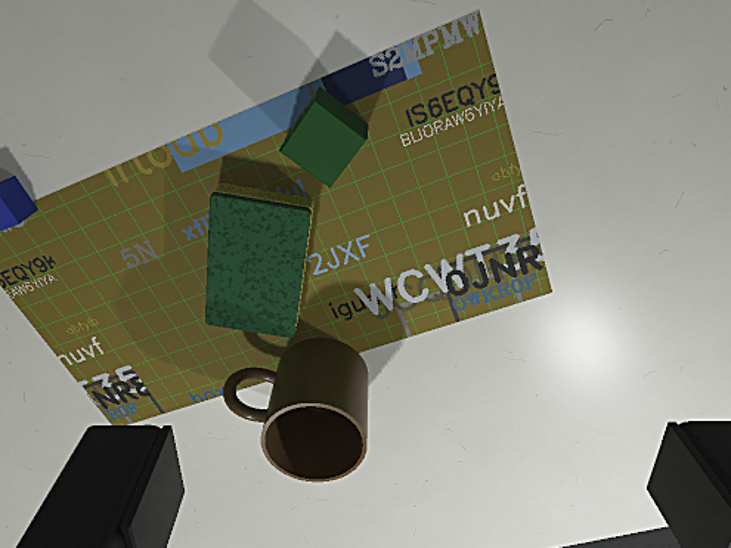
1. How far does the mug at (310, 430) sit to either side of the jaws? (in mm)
45 mm to the left
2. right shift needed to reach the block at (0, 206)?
no
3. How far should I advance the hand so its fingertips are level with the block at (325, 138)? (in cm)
29.7 cm
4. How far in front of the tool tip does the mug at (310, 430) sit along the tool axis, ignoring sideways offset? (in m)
0.316 m
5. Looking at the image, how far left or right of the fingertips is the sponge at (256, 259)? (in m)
0.078 m to the left
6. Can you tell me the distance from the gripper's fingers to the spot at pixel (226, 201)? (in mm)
334 mm
